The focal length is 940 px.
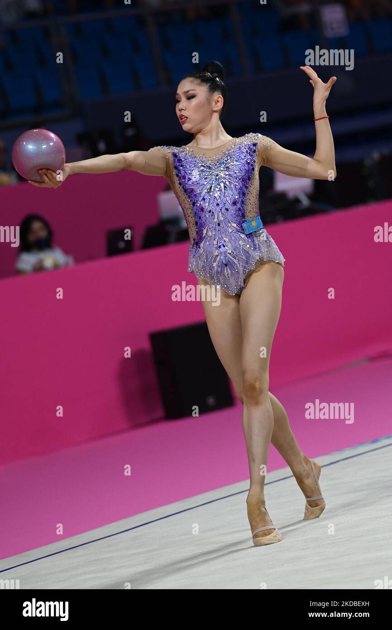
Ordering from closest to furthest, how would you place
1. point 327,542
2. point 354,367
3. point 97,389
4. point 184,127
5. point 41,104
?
1. point 327,542
2. point 184,127
3. point 97,389
4. point 354,367
5. point 41,104

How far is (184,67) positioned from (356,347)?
577 centimetres

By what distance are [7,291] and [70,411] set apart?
0.94 m

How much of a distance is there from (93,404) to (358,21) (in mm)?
9349

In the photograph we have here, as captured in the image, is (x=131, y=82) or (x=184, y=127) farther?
(x=131, y=82)

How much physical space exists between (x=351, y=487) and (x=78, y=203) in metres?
5.94

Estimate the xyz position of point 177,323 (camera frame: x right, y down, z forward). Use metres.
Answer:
(-0.14, 0.07, 7.14)

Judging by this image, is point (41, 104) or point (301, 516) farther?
point (41, 104)

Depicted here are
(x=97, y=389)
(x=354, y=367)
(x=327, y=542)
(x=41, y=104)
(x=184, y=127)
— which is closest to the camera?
(x=327, y=542)

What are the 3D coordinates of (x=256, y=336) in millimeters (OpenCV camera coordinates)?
(224, 80, 3467)

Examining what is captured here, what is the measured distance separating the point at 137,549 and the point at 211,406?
3264mm

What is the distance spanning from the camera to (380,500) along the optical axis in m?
3.64

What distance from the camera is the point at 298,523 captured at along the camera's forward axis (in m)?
3.63

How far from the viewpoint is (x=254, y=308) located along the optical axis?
138 inches

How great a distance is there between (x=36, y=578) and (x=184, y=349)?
11.3 ft

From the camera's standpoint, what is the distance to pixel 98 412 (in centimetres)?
661

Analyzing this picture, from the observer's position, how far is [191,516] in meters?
4.19

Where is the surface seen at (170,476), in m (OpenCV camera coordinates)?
(-0.14, 0.90, 5.24)

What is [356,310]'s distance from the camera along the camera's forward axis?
25.9 ft

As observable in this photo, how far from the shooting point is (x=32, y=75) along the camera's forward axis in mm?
11195

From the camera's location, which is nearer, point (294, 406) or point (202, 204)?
point (202, 204)

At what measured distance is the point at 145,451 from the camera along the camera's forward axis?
19.7 ft

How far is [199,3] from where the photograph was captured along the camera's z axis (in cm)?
1147
